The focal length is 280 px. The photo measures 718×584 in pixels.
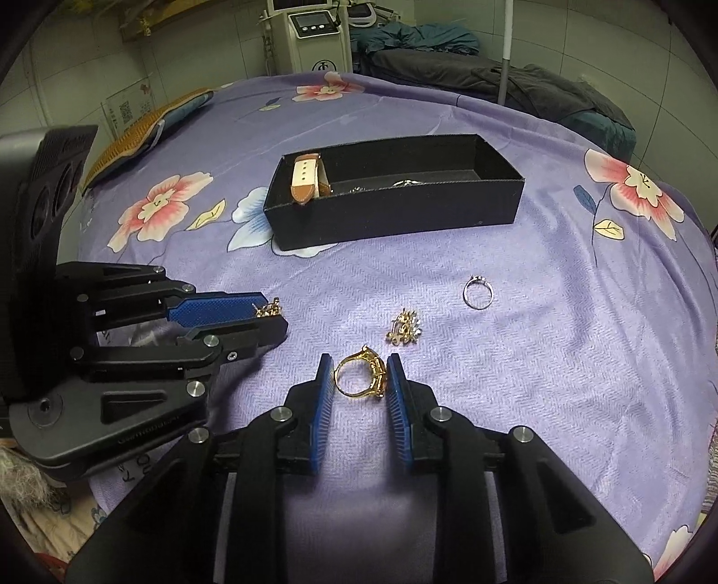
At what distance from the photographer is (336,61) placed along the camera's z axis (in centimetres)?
107.7

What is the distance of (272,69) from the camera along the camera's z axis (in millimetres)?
1126

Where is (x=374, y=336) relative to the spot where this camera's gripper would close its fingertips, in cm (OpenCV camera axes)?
(0.8, -1.1, 2.4)

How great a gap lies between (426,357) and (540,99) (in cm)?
81.0

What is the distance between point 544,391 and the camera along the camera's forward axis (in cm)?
11.3

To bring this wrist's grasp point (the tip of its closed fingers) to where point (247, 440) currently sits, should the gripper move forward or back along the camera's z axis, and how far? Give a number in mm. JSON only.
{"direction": "back", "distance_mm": 64}

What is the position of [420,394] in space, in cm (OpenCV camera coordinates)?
(2.2, 3.7, 9.2)

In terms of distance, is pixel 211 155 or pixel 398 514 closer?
pixel 398 514

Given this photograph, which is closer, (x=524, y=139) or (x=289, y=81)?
(x=524, y=139)

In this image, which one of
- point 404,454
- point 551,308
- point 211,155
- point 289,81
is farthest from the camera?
point 289,81

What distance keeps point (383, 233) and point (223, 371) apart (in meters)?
0.148

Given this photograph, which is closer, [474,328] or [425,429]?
[425,429]

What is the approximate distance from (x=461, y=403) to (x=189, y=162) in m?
0.474

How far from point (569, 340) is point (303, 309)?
0.165 metres

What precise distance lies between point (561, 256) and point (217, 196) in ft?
1.122

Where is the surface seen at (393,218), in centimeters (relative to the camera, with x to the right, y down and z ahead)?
(2.6, -5.2, 19.5)

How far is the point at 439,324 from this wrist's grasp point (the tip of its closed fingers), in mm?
54

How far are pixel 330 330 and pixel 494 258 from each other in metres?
0.124

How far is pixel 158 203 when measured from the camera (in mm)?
282

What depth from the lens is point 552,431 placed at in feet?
0.323

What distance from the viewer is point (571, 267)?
0.150 meters

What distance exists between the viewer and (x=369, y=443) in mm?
115

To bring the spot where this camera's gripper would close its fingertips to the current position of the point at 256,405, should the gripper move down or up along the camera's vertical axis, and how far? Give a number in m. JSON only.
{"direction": "down", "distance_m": 0.026}

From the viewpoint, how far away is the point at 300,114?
41.8cm

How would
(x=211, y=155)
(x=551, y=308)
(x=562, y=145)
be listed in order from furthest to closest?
1. (x=211, y=155)
2. (x=562, y=145)
3. (x=551, y=308)

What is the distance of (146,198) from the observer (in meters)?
0.297

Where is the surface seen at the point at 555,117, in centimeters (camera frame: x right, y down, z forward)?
(54.4, -47.7, 49.9)
